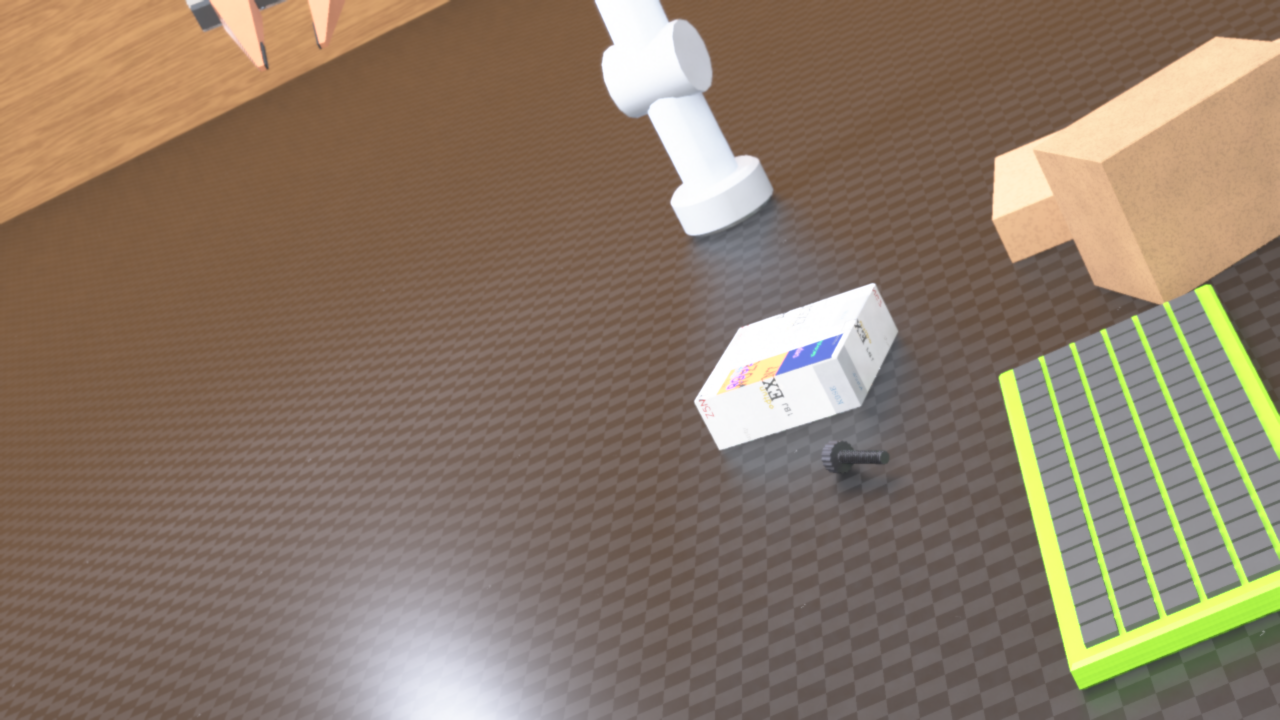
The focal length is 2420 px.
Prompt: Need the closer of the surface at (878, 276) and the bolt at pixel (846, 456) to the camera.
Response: The closer one is the bolt at pixel (846, 456).

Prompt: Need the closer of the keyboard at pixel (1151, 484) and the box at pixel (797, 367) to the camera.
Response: The closer one is the keyboard.

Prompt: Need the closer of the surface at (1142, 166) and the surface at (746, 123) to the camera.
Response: The closer one is the surface at (1142, 166).

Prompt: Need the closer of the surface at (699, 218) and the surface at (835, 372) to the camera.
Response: The closer one is the surface at (835, 372).

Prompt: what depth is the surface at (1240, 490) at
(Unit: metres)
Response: About 1.12 m from the camera.

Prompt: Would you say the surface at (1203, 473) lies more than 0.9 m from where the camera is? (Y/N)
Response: Y

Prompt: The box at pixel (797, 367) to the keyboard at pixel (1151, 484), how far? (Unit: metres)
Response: It comes to 0.36 m.

